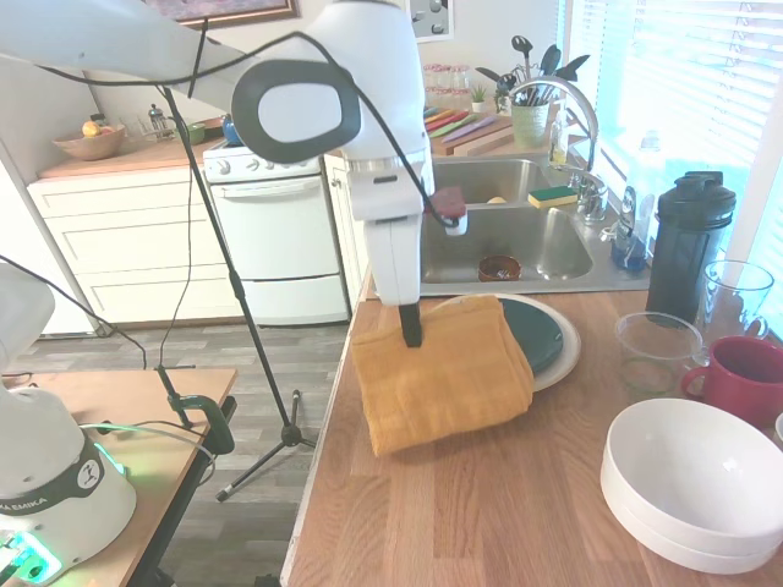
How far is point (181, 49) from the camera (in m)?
0.471
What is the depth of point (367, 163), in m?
0.454
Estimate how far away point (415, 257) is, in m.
0.423
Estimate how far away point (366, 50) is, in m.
0.406
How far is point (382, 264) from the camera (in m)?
0.427
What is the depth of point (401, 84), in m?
0.420
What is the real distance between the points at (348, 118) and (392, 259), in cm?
12.7
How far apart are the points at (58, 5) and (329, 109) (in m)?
0.215
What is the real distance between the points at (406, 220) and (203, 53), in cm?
27.1
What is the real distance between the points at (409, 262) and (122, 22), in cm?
33.0
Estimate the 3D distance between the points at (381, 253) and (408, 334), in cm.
15.8
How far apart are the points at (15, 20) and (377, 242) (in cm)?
31.5
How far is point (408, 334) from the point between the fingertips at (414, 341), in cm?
2.0
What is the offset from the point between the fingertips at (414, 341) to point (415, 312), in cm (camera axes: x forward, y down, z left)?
-3.4, -3.6, 0.0
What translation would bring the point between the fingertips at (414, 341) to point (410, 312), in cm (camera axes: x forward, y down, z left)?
-3.4, -3.6, 0.6
